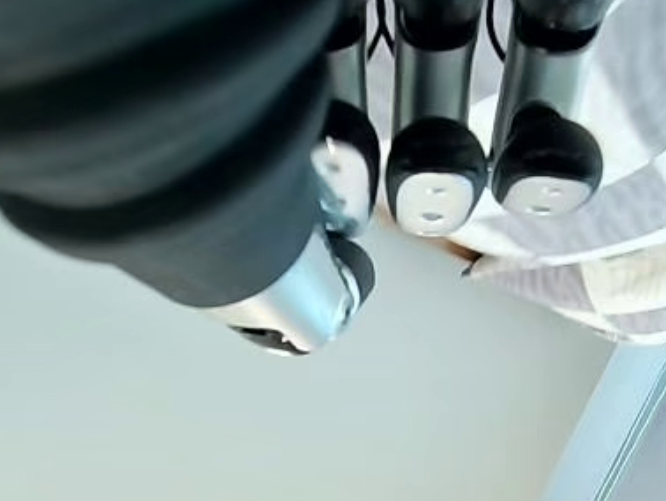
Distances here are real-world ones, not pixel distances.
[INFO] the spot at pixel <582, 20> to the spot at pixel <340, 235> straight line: 6.4cm
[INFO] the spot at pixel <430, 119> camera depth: 13.0cm
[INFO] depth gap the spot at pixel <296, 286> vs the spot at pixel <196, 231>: 2.6cm
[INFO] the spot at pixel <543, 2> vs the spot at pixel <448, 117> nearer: the spot at pixel <543, 2>
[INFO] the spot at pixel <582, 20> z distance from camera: 10.3cm
